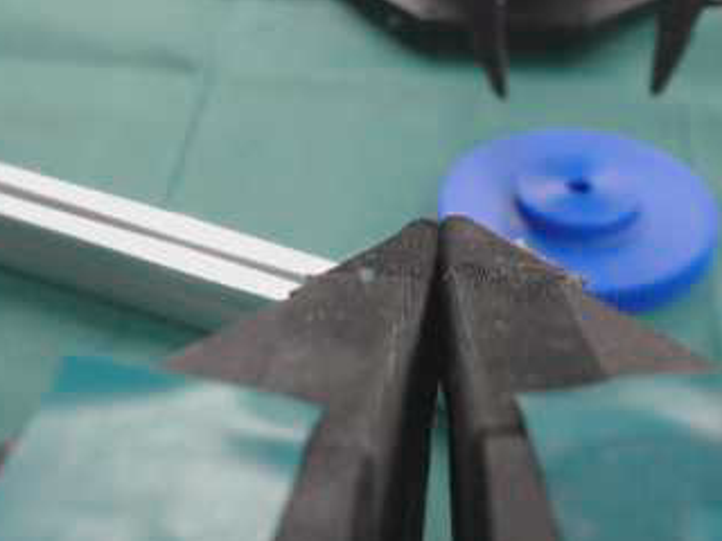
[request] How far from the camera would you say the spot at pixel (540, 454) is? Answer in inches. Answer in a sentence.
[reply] The camera sees the spot at pixel (540, 454) at a depth of 2.5 in.
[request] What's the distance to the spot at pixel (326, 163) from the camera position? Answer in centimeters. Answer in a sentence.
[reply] Seen from the camera, the spot at pixel (326, 163) lies at a depth of 57.5 cm.
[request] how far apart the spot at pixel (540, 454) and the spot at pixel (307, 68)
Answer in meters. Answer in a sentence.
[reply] Between the spot at pixel (540, 454) and the spot at pixel (307, 68), the distance is 0.573 m.
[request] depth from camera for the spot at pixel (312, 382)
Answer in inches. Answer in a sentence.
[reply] In camera coordinates, the spot at pixel (312, 382) has a depth of 3.0 in.
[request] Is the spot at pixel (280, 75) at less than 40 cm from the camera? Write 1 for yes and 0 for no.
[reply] 0
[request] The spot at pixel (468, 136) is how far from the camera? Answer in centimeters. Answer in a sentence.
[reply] The camera sees the spot at pixel (468, 136) at a depth of 59.2 cm.
